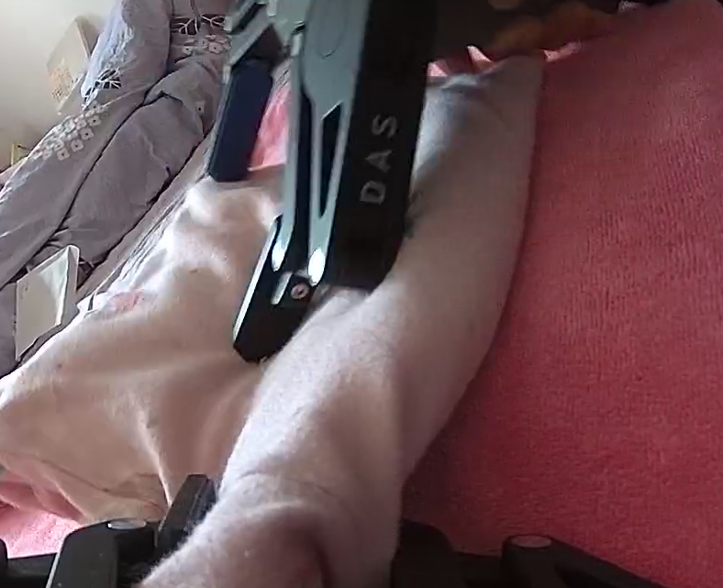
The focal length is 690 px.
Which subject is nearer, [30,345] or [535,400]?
[535,400]

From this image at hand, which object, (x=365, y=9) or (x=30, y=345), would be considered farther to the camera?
(x=30, y=345)

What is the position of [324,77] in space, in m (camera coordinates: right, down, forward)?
(-0.007, -0.049, 0.149)

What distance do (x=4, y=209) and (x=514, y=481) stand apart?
1.175m

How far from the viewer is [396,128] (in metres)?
0.140

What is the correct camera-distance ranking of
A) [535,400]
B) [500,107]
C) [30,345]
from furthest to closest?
1. [30,345]
2. [500,107]
3. [535,400]

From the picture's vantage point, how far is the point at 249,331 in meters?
0.182

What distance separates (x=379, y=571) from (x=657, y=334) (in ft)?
0.229

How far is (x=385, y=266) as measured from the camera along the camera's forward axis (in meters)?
0.143

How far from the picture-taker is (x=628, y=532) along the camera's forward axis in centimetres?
9.9

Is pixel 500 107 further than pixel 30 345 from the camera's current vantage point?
No

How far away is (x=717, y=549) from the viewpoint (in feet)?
0.281

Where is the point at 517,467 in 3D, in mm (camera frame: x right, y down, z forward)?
(30, 32, 123)

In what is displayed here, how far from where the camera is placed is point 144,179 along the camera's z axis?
3.714 ft

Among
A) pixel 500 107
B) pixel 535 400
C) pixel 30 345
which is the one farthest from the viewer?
pixel 30 345

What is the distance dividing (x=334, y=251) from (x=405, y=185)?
2.0cm

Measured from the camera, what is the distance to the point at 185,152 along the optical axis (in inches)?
46.25

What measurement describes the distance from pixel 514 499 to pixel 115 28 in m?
1.470

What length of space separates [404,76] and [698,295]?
73mm

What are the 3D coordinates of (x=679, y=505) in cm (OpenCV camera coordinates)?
(5.1, 3.2, 9.6)

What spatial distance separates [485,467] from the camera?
0.129m

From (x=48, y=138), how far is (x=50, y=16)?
115.0 centimetres

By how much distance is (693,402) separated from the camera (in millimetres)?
106
